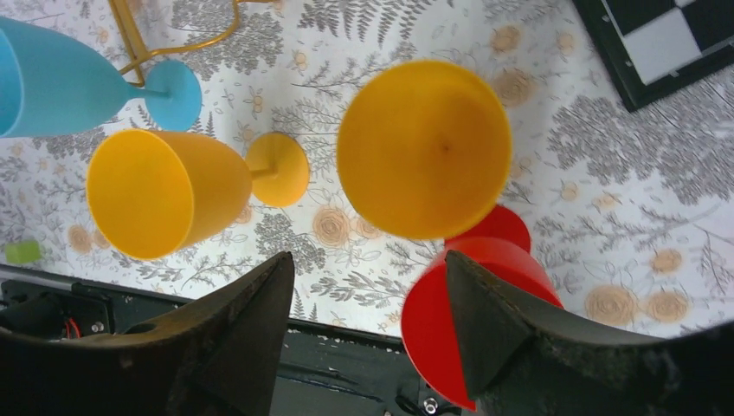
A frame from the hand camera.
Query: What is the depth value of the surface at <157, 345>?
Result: 58 mm
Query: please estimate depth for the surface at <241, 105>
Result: 380 mm
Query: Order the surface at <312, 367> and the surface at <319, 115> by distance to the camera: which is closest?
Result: the surface at <319, 115>
